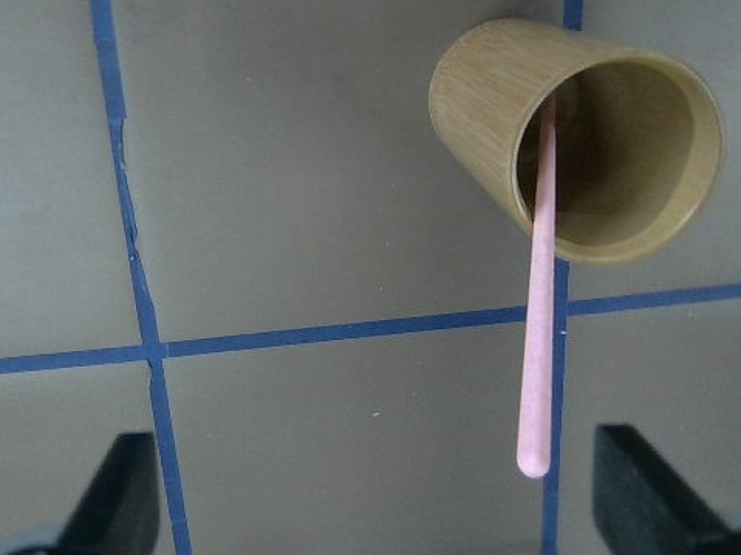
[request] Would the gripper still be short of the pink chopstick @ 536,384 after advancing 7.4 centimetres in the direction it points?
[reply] No.
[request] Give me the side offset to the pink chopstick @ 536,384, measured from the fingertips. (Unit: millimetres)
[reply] Right: 53 millimetres.
